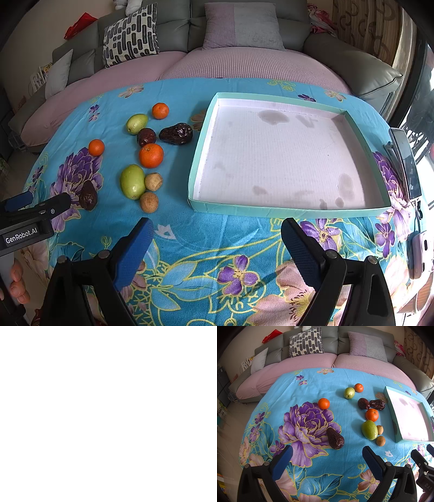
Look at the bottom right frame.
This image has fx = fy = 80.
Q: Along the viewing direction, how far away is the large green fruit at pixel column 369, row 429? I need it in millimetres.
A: 174 millimeters
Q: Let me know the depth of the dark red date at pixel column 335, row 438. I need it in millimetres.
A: 170 millimeters
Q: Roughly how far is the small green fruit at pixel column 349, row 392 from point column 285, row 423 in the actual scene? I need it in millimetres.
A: 215 millimeters
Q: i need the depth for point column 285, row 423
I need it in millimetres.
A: 224 millimeters
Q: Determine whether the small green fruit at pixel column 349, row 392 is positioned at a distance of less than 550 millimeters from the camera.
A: Yes
